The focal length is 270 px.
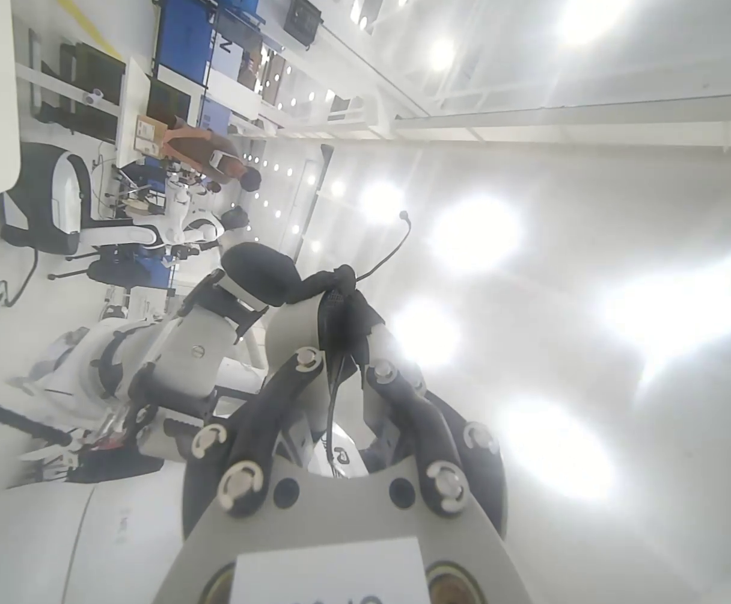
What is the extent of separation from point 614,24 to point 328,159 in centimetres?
490.9

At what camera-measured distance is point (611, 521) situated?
3.321 meters

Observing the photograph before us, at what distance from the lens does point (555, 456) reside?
3.629m

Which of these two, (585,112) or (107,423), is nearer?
(107,423)

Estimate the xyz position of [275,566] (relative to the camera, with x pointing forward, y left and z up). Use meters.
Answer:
(0.049, 0.017, -0.049)

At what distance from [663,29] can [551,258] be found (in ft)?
9.136

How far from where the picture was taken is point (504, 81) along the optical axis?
4479mm

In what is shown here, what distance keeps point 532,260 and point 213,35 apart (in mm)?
6708

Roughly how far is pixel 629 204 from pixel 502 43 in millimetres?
3288

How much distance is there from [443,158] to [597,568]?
238.35 inches

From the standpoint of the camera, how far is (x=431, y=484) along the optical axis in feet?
0.203

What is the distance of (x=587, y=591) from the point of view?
333.8 centimetres

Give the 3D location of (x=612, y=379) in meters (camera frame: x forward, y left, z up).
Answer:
(3.407, -2.955, -0.927)

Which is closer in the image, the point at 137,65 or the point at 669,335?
the point at 137,65

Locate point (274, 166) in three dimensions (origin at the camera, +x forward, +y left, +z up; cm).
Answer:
(705.6, 247.2, 363.7)

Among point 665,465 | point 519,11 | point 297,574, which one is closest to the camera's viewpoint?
point 297,574

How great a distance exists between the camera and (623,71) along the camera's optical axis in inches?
140.01

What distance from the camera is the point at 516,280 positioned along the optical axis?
404.1 cm

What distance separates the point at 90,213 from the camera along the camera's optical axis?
1.940m

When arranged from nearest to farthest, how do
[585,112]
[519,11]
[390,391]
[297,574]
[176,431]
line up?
[297,574] < [390,391] < [176,431] < [585,112] < [519,11]

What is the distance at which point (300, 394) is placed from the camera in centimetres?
8.3

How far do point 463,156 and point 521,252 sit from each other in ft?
6.494

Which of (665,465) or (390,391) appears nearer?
(390,391)
